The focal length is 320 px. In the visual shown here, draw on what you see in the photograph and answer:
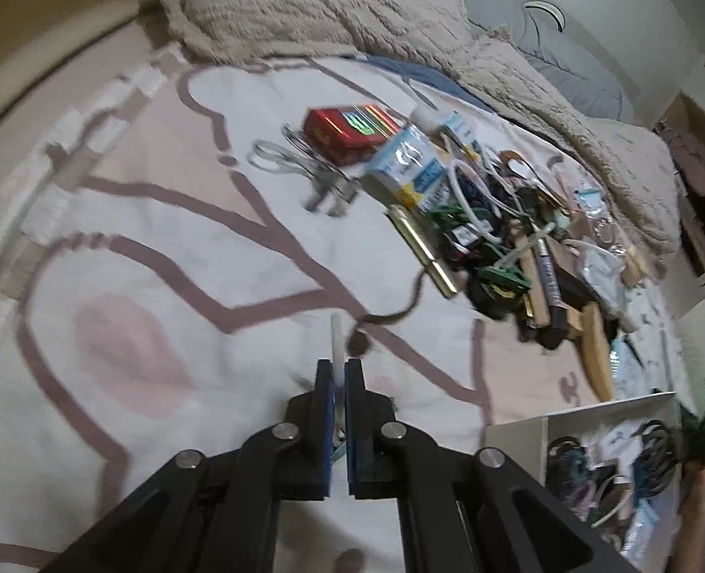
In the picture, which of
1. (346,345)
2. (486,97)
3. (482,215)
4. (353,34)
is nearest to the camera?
(346,345)

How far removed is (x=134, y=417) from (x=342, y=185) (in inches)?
7.42

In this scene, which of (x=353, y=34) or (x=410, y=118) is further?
(x=353, y=34)

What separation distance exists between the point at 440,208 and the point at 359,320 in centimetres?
11.9

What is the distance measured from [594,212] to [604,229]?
3.0 cm

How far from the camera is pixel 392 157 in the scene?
0.233m

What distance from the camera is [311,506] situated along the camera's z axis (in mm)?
116

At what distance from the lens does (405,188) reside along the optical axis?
23.4cm

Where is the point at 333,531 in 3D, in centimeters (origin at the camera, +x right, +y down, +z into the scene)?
(-0.7, 11.2, 11.2)

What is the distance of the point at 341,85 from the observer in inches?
12.44

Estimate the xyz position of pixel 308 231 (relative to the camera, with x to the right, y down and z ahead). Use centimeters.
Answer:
(-2.7, -3.4, 19.2)

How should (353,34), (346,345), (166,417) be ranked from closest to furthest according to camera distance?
1. (166,417)
2. (346,345)
3. (353,34)

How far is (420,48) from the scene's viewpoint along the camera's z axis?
44.1cm

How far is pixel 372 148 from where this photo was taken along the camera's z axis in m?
0.244

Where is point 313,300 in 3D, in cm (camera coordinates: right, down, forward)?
(-2.1, 0.7, 16.9)

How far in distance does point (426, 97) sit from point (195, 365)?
0.413 meters

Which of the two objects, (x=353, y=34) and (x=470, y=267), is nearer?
(x=470, y=267)

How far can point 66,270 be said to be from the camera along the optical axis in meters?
0.112

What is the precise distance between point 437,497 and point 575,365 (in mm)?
261

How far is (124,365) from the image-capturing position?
0.110 metres

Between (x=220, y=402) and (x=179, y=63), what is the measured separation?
0.305 metres

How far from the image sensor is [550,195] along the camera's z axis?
303 millimetres

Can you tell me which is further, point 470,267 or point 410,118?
point 410,118
